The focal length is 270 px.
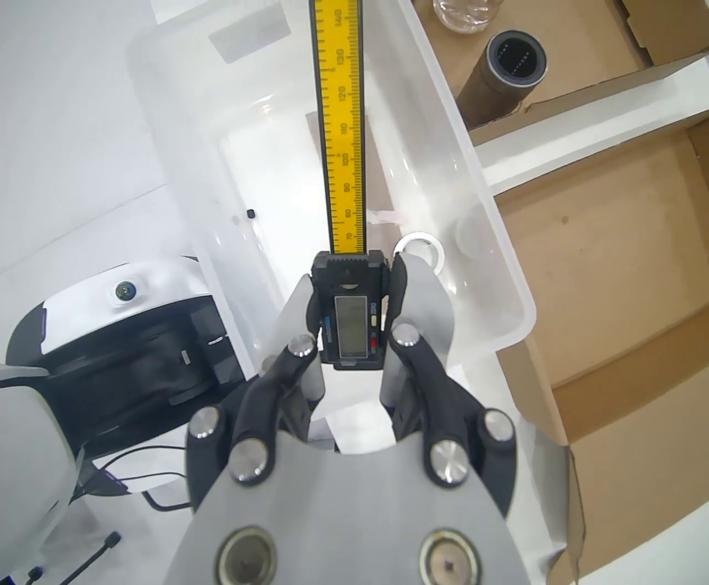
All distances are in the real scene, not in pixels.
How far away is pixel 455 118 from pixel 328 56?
0.114 m

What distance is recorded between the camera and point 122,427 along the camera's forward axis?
2.152 ft

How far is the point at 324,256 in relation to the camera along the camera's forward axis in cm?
11.7

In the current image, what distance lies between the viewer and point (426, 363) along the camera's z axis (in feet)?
0.263

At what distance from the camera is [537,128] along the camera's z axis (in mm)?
262

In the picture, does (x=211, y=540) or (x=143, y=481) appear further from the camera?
(x=143, y=481)

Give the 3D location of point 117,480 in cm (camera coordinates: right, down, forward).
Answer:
(-64.2, 53.9, 65.5)

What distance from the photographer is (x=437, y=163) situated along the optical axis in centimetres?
21.3

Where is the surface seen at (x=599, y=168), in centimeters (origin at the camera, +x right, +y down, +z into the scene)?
(25.7, -11.8, 26.1)

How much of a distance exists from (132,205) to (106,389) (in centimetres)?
70.3

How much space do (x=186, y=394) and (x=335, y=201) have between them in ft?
2.838

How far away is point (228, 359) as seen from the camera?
2.516 ft

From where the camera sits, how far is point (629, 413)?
207 millimetres

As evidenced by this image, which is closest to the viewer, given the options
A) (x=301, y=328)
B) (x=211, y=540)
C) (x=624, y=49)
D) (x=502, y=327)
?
(x=211, y=540)

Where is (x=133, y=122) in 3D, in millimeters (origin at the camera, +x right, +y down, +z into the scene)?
(-866, -629, 980)

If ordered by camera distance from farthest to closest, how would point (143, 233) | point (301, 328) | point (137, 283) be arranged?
point (143, 233)
point (137, 283)
point (301, 328)

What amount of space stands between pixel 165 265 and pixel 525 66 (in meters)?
0.804

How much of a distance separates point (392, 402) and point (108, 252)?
1317 mm

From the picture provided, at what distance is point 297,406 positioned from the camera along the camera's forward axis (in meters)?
0.081

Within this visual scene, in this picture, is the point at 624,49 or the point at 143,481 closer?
the point at 624,49

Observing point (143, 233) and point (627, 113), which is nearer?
point (627, 113)

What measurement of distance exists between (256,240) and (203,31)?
164 millimetres

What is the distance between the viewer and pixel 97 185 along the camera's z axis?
3.194ft
